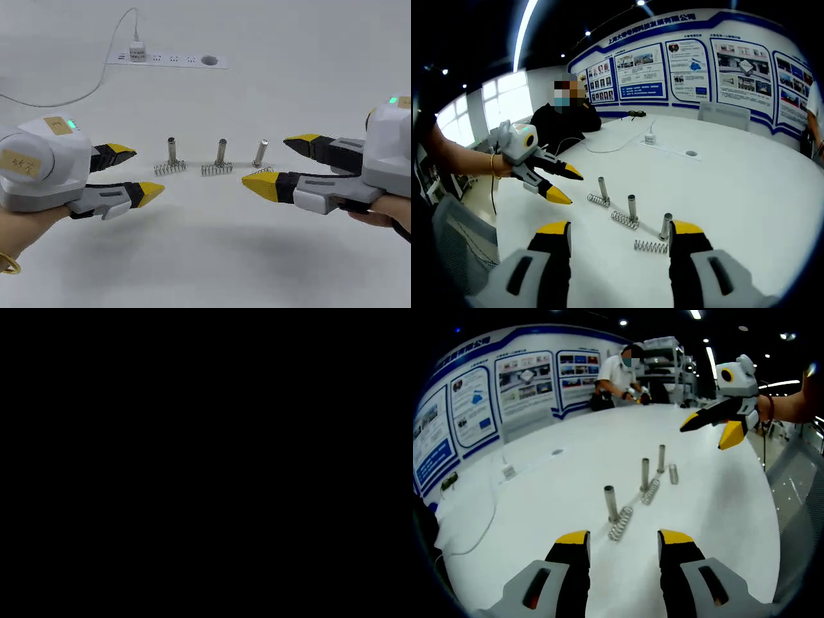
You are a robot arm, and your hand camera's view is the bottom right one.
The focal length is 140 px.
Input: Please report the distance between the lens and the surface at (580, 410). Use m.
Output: Approximately 2.271 metres.
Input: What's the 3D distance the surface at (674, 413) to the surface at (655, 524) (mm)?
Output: roughly 994 millimetres
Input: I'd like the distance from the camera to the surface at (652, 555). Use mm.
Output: Roughly 129 millimetres.
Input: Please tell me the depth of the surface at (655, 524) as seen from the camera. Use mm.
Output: About 168 millimetres.
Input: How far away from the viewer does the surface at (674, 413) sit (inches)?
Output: Maybe 37.2 inches.
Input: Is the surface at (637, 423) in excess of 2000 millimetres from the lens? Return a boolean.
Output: False
